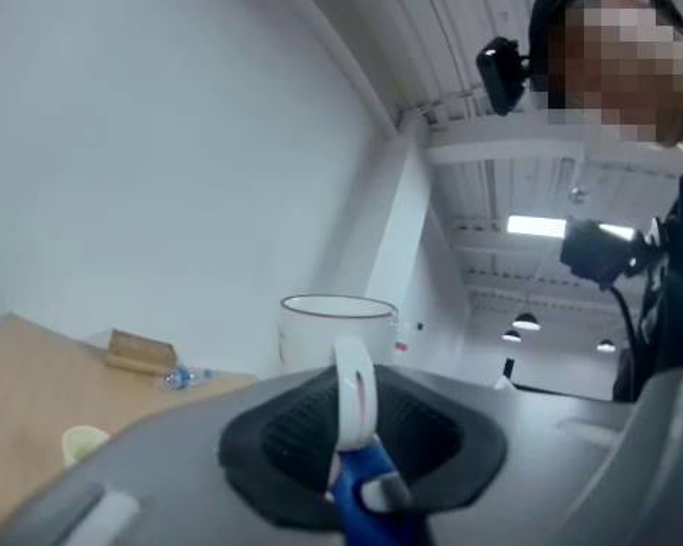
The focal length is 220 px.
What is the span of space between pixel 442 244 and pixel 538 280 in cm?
209.5

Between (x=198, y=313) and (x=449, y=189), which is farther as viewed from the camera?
(x=449, y=189)

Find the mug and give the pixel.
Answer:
(339, 333)

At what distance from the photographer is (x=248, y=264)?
88.7 cm

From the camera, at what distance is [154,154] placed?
539 millimetres

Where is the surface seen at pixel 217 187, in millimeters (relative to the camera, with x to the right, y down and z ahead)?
(-483, -330, 732)

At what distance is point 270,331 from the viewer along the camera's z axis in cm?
100.6

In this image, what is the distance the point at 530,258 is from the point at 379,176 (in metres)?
2.838

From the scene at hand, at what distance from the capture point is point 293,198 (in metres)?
0.996

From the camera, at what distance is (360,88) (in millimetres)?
1140

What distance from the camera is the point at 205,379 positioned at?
69.2 centimetres

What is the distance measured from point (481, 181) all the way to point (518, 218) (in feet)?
2.243

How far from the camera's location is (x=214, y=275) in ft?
2.569

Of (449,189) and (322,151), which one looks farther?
(449,189)

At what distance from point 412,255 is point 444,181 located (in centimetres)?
127.4

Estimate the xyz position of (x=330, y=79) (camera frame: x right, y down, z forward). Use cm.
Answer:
(-6.6, -114.8, 100.3)

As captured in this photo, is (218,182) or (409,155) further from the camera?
(409,155)

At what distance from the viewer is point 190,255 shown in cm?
70.4
